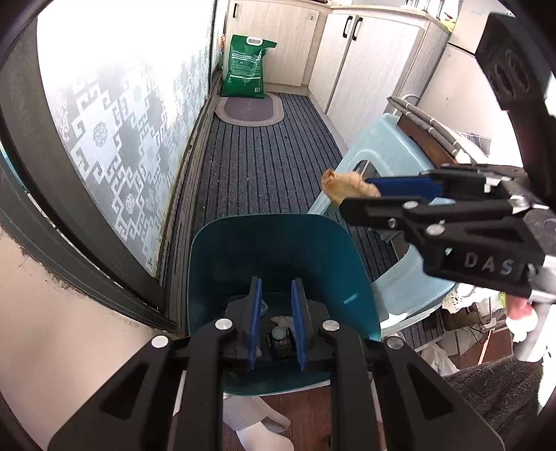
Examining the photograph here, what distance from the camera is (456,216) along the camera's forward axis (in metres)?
0.062

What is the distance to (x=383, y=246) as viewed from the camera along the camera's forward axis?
25.90 inches

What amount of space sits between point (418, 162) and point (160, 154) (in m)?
0.426

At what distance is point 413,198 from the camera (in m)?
0.090

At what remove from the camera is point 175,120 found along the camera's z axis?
412mm

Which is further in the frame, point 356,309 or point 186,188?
point 186,188

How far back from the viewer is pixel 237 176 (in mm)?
720

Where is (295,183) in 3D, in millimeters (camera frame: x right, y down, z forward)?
(69, -168, 749)

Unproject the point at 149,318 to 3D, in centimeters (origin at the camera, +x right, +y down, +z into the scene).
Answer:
(-18.1, 12.8, 24.8)

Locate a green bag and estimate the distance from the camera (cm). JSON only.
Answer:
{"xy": [246, 66], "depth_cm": 96.8}

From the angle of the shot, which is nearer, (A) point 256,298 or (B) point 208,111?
(A) point 256,298

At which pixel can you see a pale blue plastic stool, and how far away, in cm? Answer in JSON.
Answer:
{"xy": [389, 163], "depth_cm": 24.4}

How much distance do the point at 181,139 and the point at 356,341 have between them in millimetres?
592

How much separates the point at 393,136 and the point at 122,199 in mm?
365

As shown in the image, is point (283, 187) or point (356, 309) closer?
point (356, 309)

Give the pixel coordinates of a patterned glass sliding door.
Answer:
(114, 138)

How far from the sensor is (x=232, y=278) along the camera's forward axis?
42.6 cm

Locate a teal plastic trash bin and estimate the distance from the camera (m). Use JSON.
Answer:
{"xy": [278, 249], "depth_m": 0.362}

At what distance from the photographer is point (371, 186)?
5.15 inches

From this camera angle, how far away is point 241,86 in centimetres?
104.6

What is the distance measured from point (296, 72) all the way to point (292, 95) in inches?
6.91

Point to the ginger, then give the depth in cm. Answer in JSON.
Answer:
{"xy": [342, 186], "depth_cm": 12.7}
